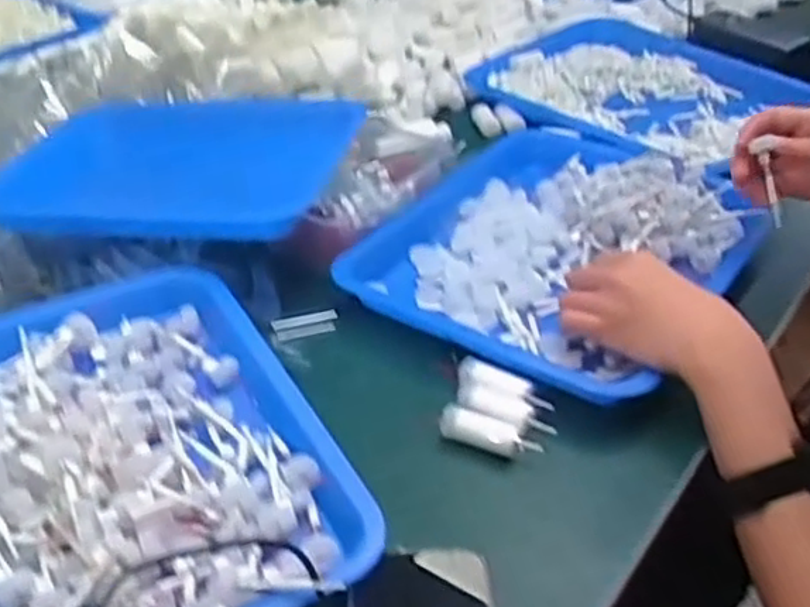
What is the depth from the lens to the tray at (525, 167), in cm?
72.6
